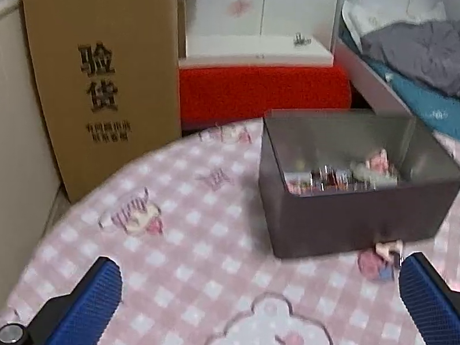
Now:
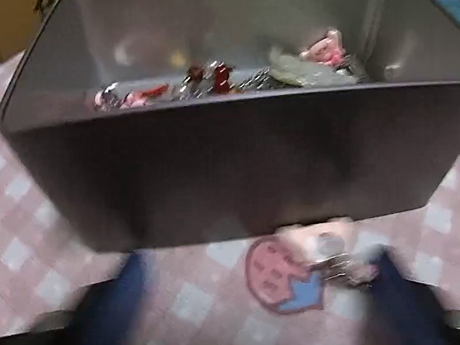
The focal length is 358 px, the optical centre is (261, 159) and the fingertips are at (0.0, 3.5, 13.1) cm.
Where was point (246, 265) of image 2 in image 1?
[358, 262]
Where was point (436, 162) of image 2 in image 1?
[436, 218]
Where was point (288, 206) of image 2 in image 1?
[375, 236]
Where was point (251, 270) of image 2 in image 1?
[361, 265]
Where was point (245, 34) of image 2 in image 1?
[336, 152]
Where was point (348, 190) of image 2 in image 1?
[399, 230]
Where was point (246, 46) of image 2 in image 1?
[337, 158]
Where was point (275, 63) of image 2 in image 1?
[353, 170]
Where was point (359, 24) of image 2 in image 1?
[396, 148]
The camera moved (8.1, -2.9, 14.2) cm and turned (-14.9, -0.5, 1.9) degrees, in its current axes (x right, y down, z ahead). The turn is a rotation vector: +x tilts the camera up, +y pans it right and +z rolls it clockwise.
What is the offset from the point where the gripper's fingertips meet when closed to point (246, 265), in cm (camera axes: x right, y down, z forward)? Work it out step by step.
Same point in image 1: (358, 262)
Lens distortion: too large to triangulate
Estimated depth ≈ 12.1 cm
Right of the camera = (x − centre x) × depth ÷ focal length = (246 − 261) × 12.1 ÷ 358 = -0.5 cm
Down from the camera = (y − centre y) × depth ÷ focal length = (265 − 159) × 12.1 ÷ 358 = 3.6 cm
From the fingertips = (right, down, depth) − fingertips = (-0.5, 3.6, 12.1) − (0.0, 3.5, 13.1) = (-0.5, 0.1, -1.0) cm
Between the fingers? yes
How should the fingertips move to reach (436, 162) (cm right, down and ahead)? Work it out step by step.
Same point in image 1: (436, 218)
Lens distortion: too large to triangulate
Estimated depth ≈ 11.2 cm
Right of the camera ≈ 6.0 cm
Down from the camera ≈ 0.1 cm
From the fingertips = (right, down, depth) − fingertips = (6.0, 0.1, 11.2) − (0.0, 3.5, 13.1) = (6.0, -3.4, -1.9) cm
Between the fingers? no
